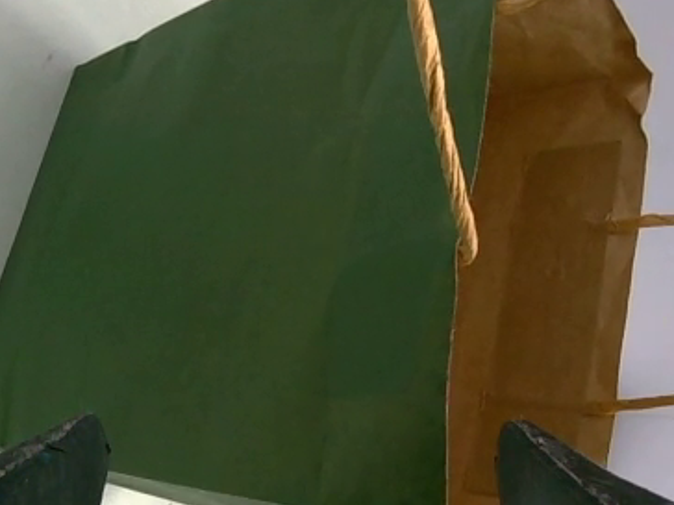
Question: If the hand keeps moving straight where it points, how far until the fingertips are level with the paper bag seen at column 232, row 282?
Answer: roughly 8.7 centimetres

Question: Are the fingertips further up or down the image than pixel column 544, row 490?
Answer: up

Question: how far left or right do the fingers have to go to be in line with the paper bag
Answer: left 2.5 centimetres

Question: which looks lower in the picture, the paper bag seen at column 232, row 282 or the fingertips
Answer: the fingertips

